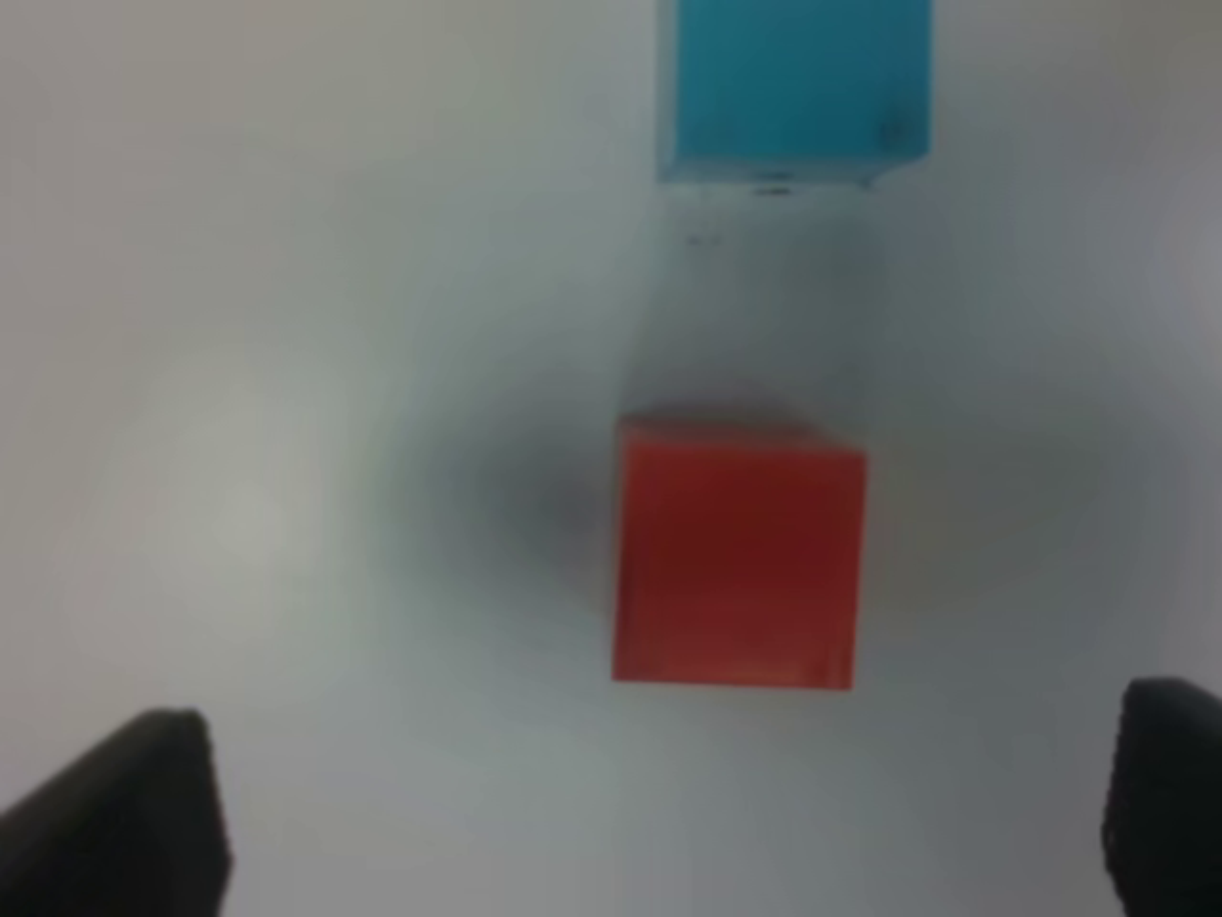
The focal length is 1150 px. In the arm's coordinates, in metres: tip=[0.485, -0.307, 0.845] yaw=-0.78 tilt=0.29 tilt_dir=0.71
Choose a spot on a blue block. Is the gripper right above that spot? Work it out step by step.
Blue block: pixel (793, 86)
Spot straight below the gripper: (627, 624)
Offset right in the image ≈ 0.024 m
Offset up in the image ≈ 0.080 m
Image right, in the arm's axes = (cos(yaw), sin(yaw)) = (cos(-0.78), sin(-0.78)) = (0.711, -0.703)
Image up, in the arm's axes = (-sin(yaw), cos(yaw)) = (0.703, 0.711)
Move = offset right × image right + offset up × image up = 0.024 × (0.711, -0.703) + 0.080 × (0.703, 0.711) = (0.073, 0.040) m
New position = tip + move = (0.485, -0.307) + (0.073, 0.040) = (0.558, -0.267) m
Length of the move = √(0.073² + 0.040²) = 0.083 m
Lined up (within 0.02 m)? 0.083 ≥ 0.02, so no
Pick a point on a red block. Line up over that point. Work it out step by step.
Red block: pixel (739, 554)
Spot straight below the gripper: (627, 624)
Offset right in the image ≈ 0.017 m
Offset up in the image ≈ 0.011 m
Image right, in the arm's axes = (cos(yaw), sin(yaw)) = (cos(-0.78), sin(-0.78)) = (0.711, -0.703)
Image up, in the arm's axes = (-sin(yaw), cos(yaw)) = (0.703, 0.711)
Move = offset right × image right + offset up × image up = 0.017 × (0.711, -0.703) + 0.011 × (0.703, 0.711) = (0.020, -0.004) m
New position = tip + move = (0.485, -0.307) + (0.020, -0.004) = (0.505, -0.311) m
Length of the move = √(0.020² + (-0.004)²) = 0.02040 m
Lined up already (within 0.02 m)? 0.02040 ≥ 0.02, so no
